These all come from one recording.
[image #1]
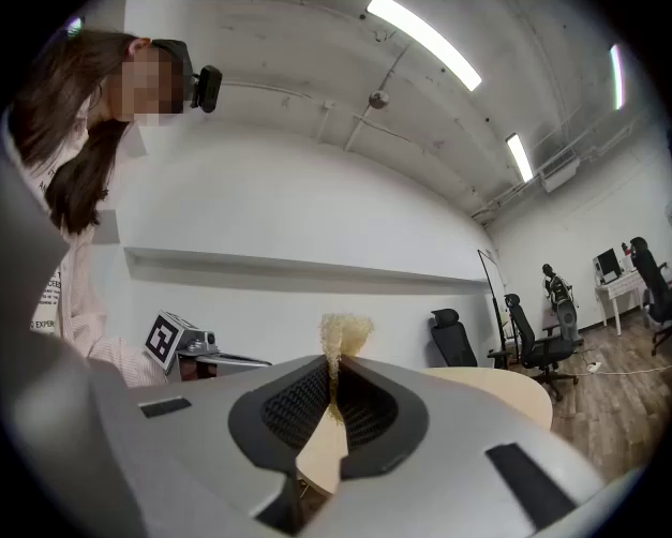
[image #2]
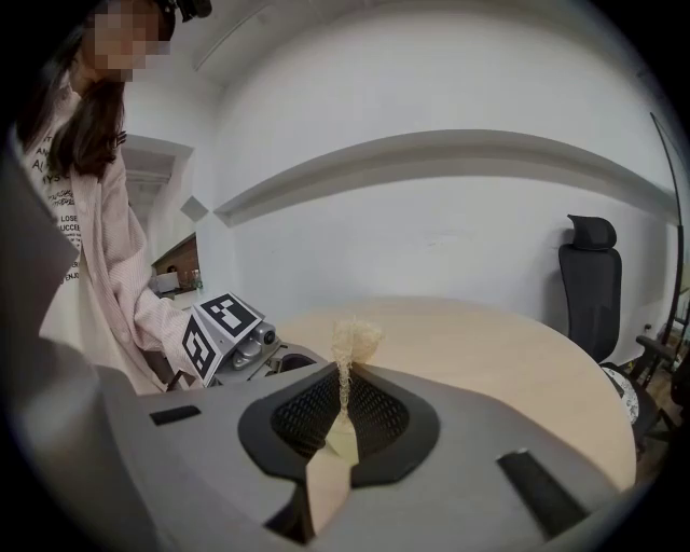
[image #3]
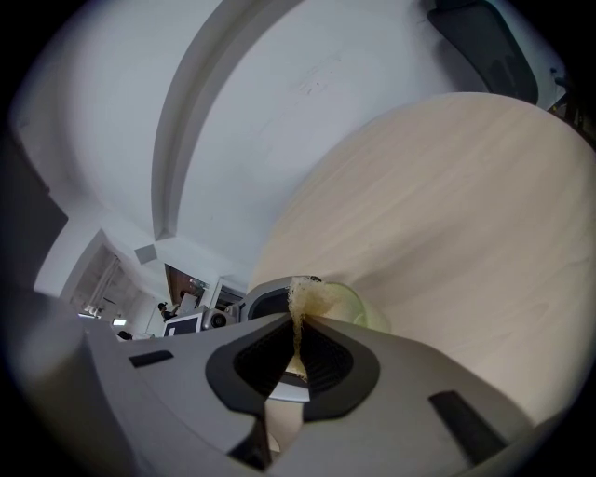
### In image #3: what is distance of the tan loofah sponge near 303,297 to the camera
Somewhere near 0.3 feet.

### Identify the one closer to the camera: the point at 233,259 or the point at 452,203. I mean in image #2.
Should be the point at 452,203.

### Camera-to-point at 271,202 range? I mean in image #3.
2.7 feet, roughly.

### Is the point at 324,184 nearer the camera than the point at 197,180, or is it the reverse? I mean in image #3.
The point at 324,184 is the nearer one.

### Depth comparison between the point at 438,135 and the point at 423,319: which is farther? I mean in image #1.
The point at 438,135 is the farther one.

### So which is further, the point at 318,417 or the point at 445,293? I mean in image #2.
That's the point at 445,293.

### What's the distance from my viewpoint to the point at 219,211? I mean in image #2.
The depth is 3.7 feet.

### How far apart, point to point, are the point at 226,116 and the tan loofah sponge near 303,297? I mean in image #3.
It's about 2.6 feet.

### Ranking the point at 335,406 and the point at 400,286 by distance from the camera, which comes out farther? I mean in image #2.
That would be the point at 400,286.

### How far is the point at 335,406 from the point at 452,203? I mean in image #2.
Just about 2.8 feet.

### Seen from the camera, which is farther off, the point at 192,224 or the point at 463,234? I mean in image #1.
The point at 463,234 is further away.

